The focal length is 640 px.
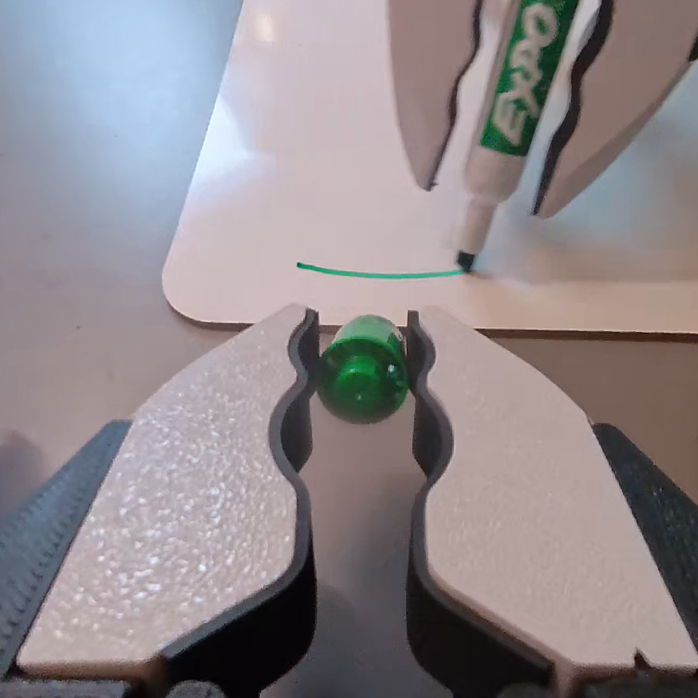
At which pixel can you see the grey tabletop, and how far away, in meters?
(13,173), 0.246 meters

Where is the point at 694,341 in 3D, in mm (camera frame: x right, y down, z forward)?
(103, -2, 189)

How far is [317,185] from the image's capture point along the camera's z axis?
0.23 meters

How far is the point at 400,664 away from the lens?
0.474 ft

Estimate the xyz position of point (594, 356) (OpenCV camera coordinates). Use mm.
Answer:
(73, 2, 188)

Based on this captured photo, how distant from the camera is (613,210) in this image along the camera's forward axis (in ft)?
0.72

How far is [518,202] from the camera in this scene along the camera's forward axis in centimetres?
22.4

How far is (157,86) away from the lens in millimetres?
274

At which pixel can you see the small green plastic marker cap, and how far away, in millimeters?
(361, 379), 119 millimeters

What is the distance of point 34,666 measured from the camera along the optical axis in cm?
6.3

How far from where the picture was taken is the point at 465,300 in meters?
0.20

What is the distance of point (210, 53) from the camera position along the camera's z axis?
286 millimetres
